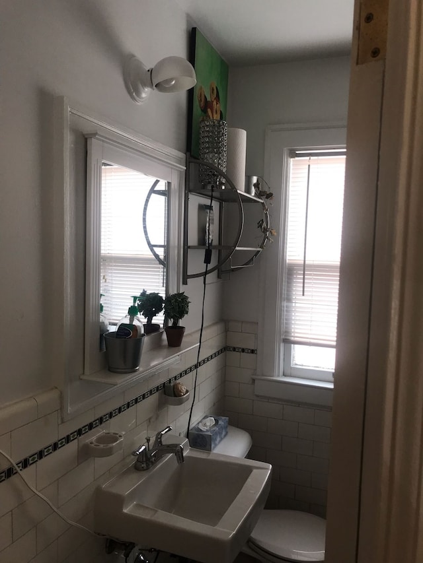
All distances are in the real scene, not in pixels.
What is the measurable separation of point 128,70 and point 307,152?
4.04ft

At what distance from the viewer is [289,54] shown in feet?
7.47

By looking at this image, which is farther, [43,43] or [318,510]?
[318,510]

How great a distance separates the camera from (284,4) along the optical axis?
1.82m

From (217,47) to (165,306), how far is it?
4.55ft

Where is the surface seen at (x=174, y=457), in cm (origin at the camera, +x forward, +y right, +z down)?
(175, -15, 69)

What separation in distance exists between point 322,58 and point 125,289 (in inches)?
65.3

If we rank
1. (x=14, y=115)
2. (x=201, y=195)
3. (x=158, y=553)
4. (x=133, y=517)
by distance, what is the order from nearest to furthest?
(x=14, y=115) → (x=133, y=517) → (x=158, y=553) → (x=201, y=195)

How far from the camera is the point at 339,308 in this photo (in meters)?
0.47

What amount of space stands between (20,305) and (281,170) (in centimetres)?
169

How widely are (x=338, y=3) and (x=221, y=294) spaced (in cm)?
148

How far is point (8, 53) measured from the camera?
3.31ft

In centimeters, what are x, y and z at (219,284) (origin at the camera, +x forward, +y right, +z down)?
(250, 4, 2)

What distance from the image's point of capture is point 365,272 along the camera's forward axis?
446 millimetres

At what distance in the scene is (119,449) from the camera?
133 centimetres

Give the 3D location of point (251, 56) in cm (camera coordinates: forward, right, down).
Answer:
(231, 21, -117)

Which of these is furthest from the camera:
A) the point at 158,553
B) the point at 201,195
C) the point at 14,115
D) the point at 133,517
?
the point at 201,195

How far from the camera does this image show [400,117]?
42 cm

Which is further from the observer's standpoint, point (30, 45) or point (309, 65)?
point (309, 65)

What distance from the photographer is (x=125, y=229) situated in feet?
4.99

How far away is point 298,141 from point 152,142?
3.36ft

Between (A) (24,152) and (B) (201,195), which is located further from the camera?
(B) (201,195)

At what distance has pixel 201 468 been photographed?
1.77 meters
